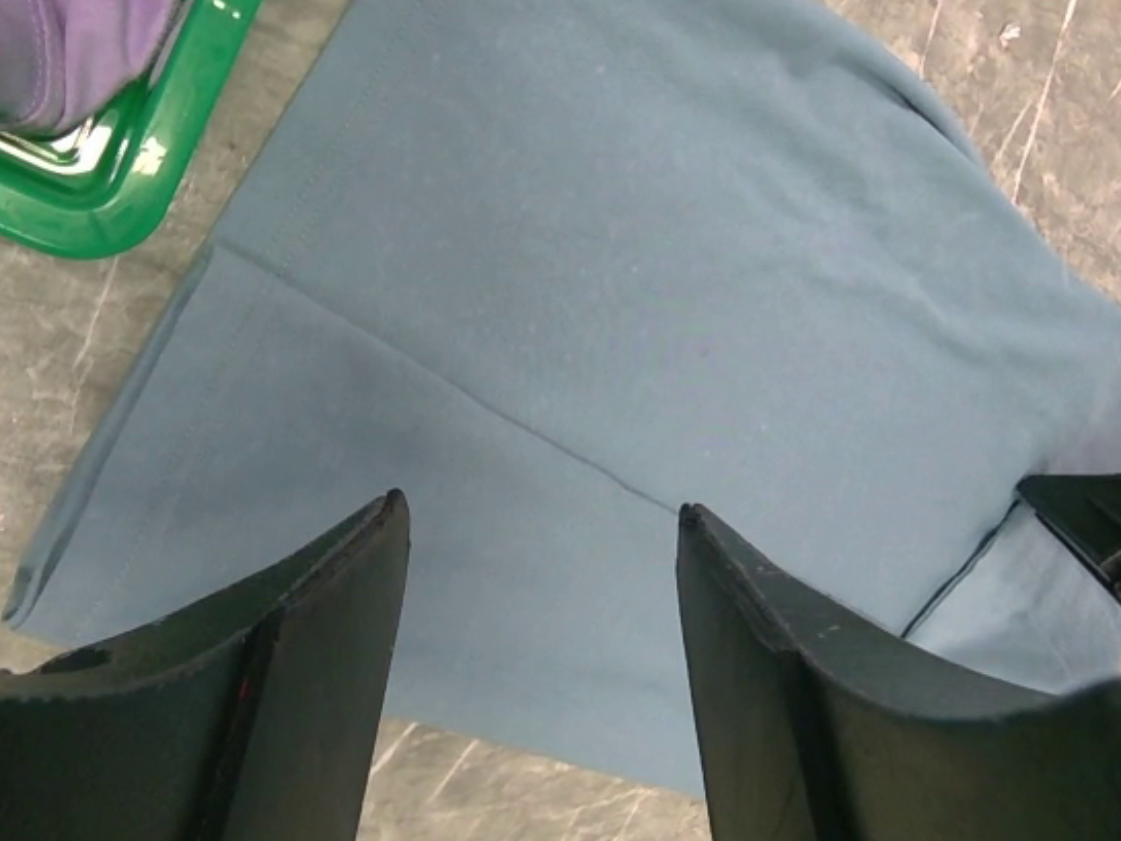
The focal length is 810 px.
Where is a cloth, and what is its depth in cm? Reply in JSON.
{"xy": [601, 241], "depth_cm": 30.3}
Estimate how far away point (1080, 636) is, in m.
0.57
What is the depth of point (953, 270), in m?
0.41
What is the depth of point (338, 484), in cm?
27.1
